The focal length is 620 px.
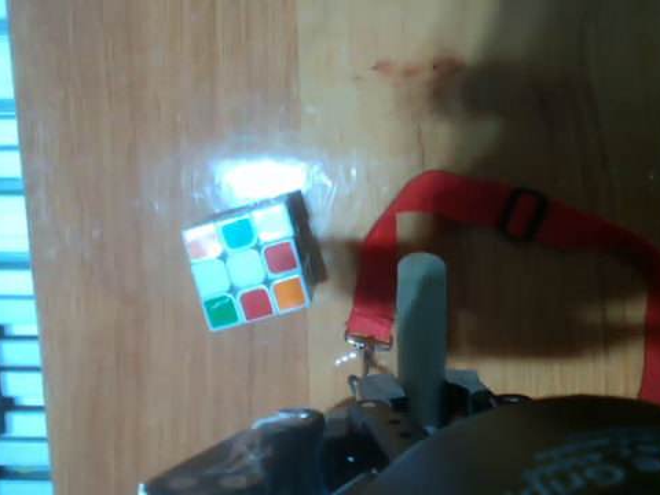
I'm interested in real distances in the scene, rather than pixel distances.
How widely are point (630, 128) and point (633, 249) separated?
6.8 centimetres

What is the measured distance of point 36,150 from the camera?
14.17 inches

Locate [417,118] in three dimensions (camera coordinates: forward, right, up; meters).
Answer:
(0.354, 0.049, 0.073)

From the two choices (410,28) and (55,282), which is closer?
(410,28)

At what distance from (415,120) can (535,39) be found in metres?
0.077

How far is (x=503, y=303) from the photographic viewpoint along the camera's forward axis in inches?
14.50

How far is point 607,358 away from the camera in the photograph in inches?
14.62

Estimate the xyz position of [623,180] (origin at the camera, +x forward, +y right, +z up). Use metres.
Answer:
(0.357, 0.164, 0.037)

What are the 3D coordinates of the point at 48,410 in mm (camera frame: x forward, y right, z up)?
(385, -176, -102)

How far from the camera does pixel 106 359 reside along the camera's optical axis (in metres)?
0.379

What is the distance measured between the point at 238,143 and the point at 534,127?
0.548 feet

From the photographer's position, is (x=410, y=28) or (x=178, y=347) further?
(x=178, y=347)

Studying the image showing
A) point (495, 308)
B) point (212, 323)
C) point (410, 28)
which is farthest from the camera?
point (495, 308)

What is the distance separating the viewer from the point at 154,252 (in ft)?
1.208

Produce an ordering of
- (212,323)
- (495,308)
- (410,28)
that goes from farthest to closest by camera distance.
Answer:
(495,308) → (410,28) → (212,323)

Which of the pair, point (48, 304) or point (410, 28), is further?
point (48, 304)

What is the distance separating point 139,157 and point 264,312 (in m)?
0.124

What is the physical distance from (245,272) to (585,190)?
0.197 meters

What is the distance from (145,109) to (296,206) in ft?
0.338

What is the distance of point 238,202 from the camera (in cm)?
36.3

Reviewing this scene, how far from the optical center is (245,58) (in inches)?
13.80

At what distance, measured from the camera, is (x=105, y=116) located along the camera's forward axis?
1.169 feet

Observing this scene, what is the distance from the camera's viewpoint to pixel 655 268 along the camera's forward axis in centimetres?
35.6
